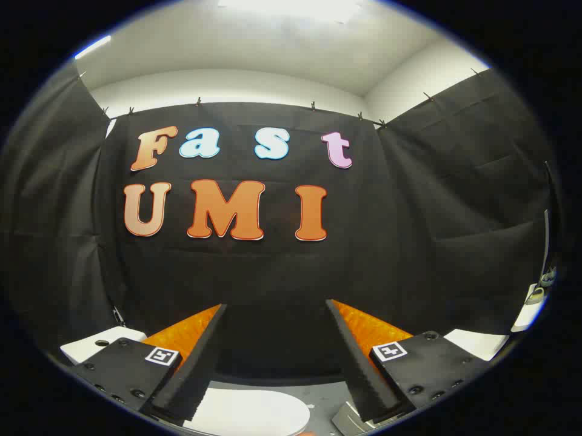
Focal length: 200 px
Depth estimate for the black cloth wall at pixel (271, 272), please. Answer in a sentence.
Seen from the camera, the black cloth wall at pixel (271, 272) lies at a depth of 891 mm.
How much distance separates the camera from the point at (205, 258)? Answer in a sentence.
Relative to the camera, the point at (205, 258) sits at a depth of 844 mm.
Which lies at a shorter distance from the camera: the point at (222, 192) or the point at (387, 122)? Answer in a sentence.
Weighing the point at (222, 192) against the point at (387, 122) for camera distance, the nearer is the point at (222, 192).
